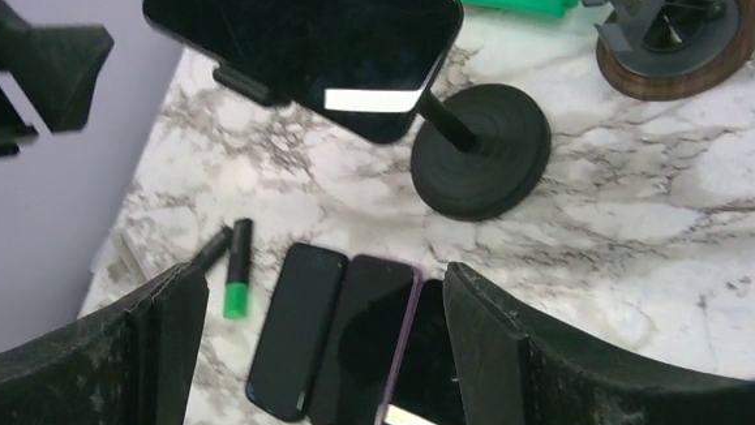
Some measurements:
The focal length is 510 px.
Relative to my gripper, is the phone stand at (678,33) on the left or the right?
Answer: right
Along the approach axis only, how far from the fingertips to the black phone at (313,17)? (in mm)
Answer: 128
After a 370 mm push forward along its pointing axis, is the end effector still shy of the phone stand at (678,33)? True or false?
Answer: False
